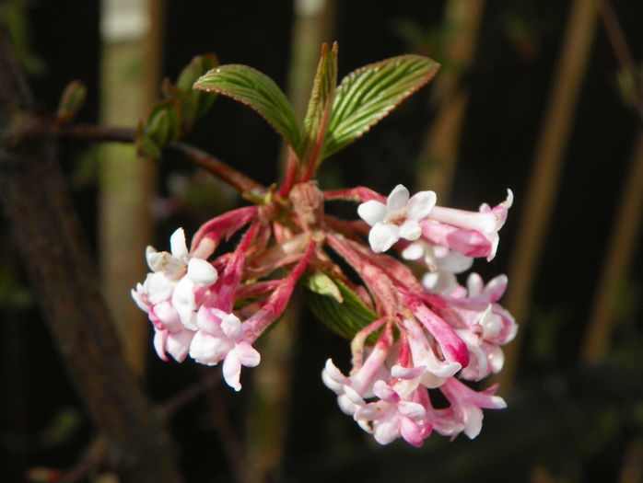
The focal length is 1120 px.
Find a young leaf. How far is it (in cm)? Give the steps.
Pixel: (320, 103)
Edge pixels: (309, 162), (333, 44)
Size in the image = sqrt((333 - 309)**2 + (162 - 44)**2) = 120 px
True size ~ 2.0 cm
Distance = focal length * true size / size in the image = 1120 * 2.0 / 120 = 18.7 cm
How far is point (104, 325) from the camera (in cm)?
23.2
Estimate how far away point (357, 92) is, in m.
0.193
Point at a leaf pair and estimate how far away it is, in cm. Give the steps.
Pixel: (325, 100)
Edge pixels: (194, 87), (434, 74)
Size in the image = sqrt((434 - 194)**2 + (87 - 74)**2) = 240 px
True size ~ 4.1 cm
Distance = focal length * true size / size in the image = 1120 * 4.1 / 240 = 19.1 cm
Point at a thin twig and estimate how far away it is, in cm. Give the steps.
Pixel: (183, 148)
Edge pixels: (60, 130), (264, 189)
Size in the image = sqrt((264 - 60)**2 + (189 - 130)**2) = 212 px
True size ~ 3.9 cm
Distance = focal length * true size / size in the image = 1120 * 3.9 / 212 = 20.6 cm
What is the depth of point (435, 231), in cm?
18.5
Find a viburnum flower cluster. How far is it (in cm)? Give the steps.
Pixel: (320, 253)
Edge pixels: (168, 90), (499, 408)
Size in the image = sqrt((499 - 168)**2 + (408 - 90)**2) = 459 px
True size ~ 7.6 cm
Distance = focal length * true size / size in the image = 1120 * 7.6 / 459 = 18.5 cm
